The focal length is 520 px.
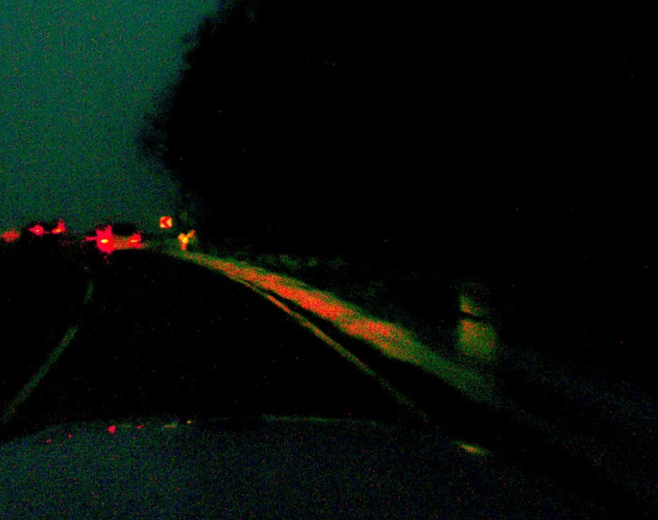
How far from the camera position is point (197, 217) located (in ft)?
80.6

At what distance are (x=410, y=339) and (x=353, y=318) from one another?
1191 millimetres

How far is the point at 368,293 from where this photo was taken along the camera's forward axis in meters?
12.1

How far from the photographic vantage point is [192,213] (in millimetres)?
24523

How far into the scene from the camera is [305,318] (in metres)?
7.72

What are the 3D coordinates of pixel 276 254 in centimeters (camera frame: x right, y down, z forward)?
(-195, -17, 1972)

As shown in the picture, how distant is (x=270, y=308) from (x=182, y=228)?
44.1 ft

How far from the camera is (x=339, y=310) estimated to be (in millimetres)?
7951

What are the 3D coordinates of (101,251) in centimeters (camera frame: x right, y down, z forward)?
(-874, -26, 1906)

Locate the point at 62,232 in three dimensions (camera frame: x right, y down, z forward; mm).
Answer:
(-15741, -1489, 28595)

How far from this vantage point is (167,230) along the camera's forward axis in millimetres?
24253

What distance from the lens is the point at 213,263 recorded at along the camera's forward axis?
15654 millimetres

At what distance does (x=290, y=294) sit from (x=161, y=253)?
13.0 meters

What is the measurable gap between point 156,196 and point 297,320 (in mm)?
17774

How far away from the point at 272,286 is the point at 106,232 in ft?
38.1

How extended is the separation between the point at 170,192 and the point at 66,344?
1889cm

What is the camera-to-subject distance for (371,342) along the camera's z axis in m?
6.34

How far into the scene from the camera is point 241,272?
510 inches
